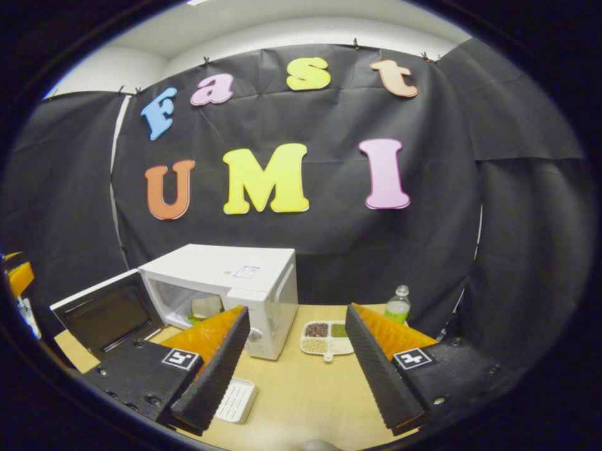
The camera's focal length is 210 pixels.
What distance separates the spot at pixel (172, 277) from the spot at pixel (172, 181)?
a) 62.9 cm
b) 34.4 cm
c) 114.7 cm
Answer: a
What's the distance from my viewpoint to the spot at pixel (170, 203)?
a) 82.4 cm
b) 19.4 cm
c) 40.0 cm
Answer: a
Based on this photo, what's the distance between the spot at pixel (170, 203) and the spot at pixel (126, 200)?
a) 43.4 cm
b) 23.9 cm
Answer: a
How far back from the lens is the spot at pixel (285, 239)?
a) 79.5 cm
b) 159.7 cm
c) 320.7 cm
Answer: a
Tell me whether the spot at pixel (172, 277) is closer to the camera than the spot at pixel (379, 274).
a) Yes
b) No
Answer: a
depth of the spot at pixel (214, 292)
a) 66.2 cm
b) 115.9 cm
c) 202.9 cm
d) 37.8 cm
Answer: d
